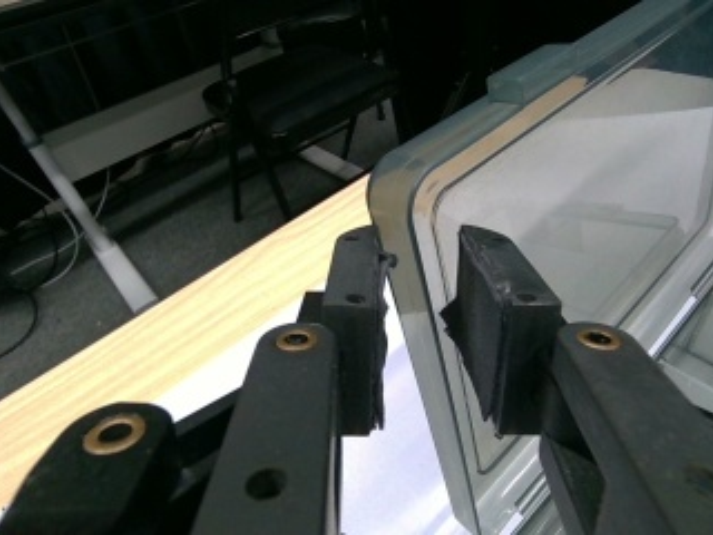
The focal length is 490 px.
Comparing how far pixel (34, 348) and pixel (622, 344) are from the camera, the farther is pixel (34, 348).
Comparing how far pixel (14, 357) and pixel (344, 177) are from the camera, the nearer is pixel (14, 357).
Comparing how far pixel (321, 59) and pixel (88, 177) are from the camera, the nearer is pixel (321, 59).
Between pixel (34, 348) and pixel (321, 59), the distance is 3.5 feet.
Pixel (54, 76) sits 4.7 feet from the camera.
